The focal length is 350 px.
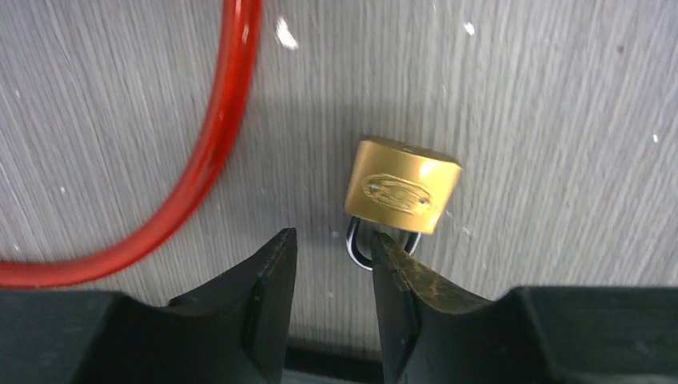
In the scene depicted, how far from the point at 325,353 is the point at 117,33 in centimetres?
17.4

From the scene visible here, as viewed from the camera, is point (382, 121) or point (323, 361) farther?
point (323, 361)

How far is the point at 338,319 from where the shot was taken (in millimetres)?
176

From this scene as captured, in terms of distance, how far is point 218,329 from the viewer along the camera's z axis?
5.3 cm

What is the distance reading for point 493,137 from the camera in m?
0.129

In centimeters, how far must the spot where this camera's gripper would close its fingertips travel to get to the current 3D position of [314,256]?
1.8

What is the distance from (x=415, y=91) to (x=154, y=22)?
9.9 centimetres

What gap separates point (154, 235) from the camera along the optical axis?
0.521 ft

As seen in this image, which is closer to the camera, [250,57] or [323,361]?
[250,57]

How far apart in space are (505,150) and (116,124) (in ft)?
0.521

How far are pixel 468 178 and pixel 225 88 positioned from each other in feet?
0.323

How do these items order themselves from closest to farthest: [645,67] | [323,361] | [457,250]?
[645,67]
[457,250]
[323,361]

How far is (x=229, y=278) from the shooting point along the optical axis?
0.091 meters

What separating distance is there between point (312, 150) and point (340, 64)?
0.035m

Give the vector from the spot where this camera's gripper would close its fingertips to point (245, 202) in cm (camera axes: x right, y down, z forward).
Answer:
(-3.9, -1.4, 0.4)

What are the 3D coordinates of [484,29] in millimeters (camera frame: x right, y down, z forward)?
(48, -55, 114)

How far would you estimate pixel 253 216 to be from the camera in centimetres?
15.6

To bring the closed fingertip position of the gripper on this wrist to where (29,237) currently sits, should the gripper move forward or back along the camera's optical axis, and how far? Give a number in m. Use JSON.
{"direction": "forward", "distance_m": 0.029}

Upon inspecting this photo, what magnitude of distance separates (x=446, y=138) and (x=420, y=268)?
0.056m

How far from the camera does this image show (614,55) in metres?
0.113

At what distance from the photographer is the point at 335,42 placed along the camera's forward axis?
0.122 metres

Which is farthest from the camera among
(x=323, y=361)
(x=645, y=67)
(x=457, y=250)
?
(x=323, y=361)

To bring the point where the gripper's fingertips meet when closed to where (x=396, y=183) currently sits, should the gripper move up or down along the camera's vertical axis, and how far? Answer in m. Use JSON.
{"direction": "up", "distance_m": 0.022}

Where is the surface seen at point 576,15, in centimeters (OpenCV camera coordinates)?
(7.6, -5.7, 10.9)

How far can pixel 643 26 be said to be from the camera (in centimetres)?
10.9

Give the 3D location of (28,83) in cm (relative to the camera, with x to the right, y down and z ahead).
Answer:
(-12.9, -4.5, 14.3)
